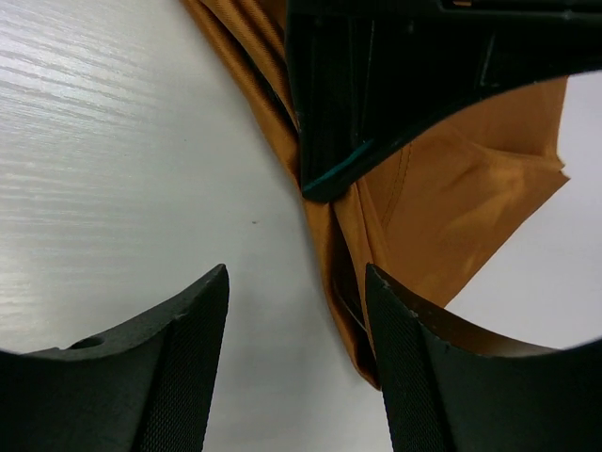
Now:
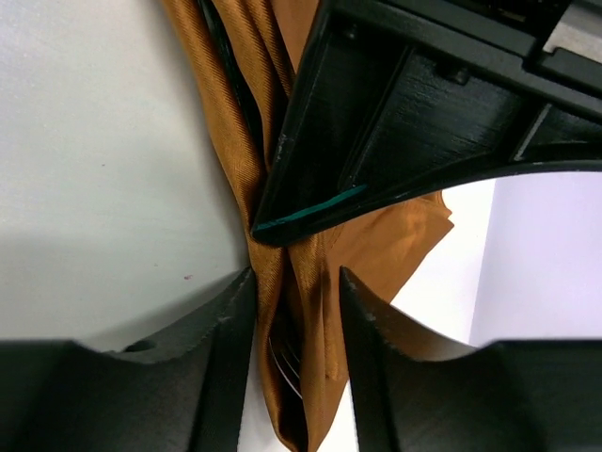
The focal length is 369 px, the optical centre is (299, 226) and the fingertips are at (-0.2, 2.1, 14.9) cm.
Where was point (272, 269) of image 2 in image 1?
[325, 222]
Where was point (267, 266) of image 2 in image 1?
[320, 220]
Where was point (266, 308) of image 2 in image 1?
[324, 256]
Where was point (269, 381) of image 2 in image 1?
[340, 320]
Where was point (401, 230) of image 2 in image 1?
[491, 188]
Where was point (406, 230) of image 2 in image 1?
[498, 188]
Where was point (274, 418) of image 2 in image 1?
[351, 353]
